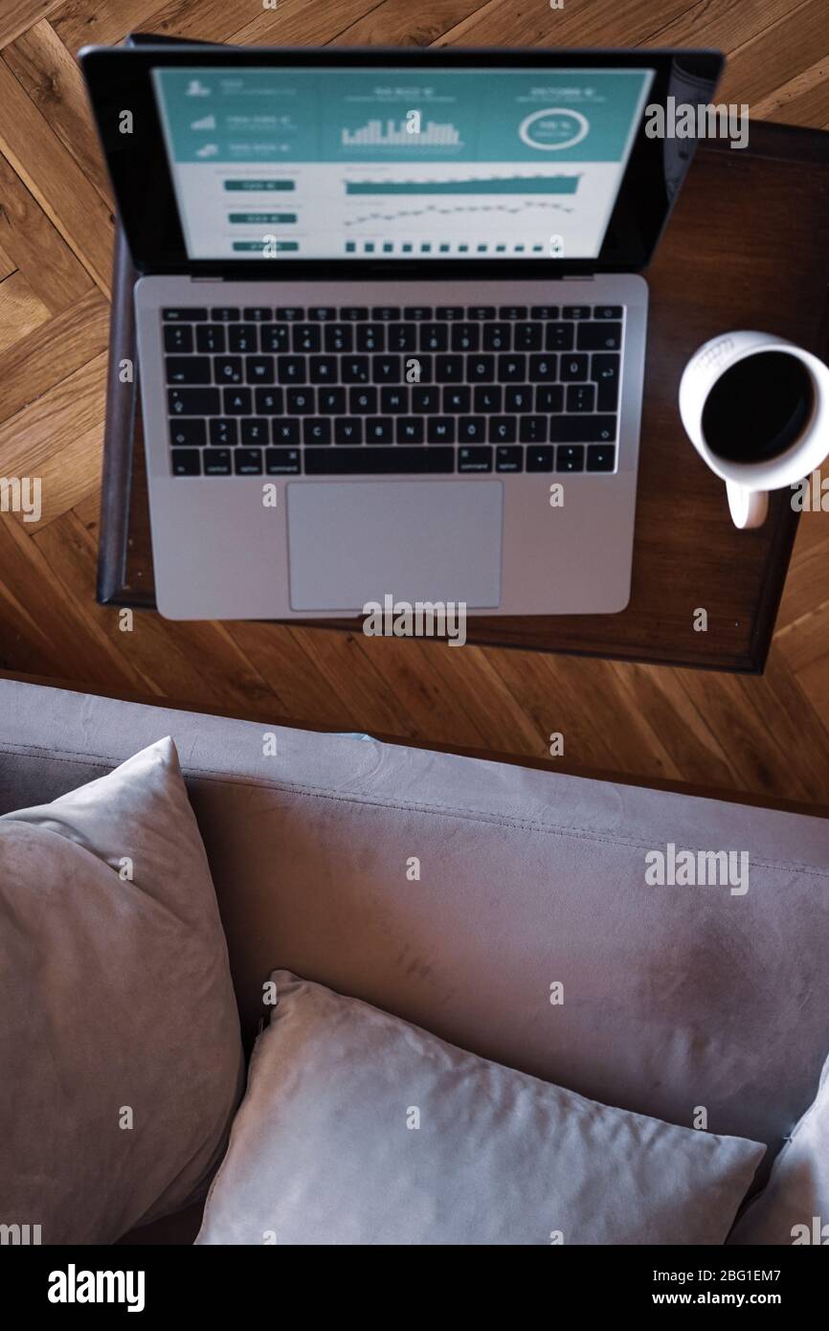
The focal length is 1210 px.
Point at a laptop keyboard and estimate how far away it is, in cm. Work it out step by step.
Location: (392, 389)
Edge pixels: (169, 393), (616, 385)
Apparent span = √((616 − 169)² + (393 − 385)²) = 447 px
Real span ≈ 26.4 cm
Depth = focal length × real span ÷ apparent span = 1210 × 26.4 ÷ 447 = 71.5 cm
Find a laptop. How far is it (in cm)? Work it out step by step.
Location: (389, 316)
Edge pixels: (389, 55), (394, 597)
Apparent span = √((394 − 389)² + (597 − 55)²) = 542 px
Real span ≈ 31.8 cm
Depth = focal length × real span ÷ apparent span = 1210 × 31.8 ÷ 542 = 71.0 cm
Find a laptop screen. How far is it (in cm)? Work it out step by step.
Location: (399, 160)
Edge pixels: (168, 160), (627, 156)
Apparent span = √((627 − 168)² + (160 − 156)²) = 459 px
Real span ≈ 24.4 cm
Depth = focal length × real span ÷ apparent span = 1210 × 24.4 ÷ 459 = 64.3 cm
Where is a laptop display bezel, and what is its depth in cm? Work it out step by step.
Location: (159, 191)
Edge pixels: (105, 149), (685, 166)
Apparent span = √((685 − 105)² + (166 − 149)²) = 580 px
Real span ≈ 31.5 cm
Depth = focal length × real span ÷ apparent span = 1210 × 31.5 ÷ 580 = 65.7 cm
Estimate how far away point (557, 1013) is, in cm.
77.2
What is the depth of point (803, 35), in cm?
91.2
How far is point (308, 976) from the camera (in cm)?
78.6
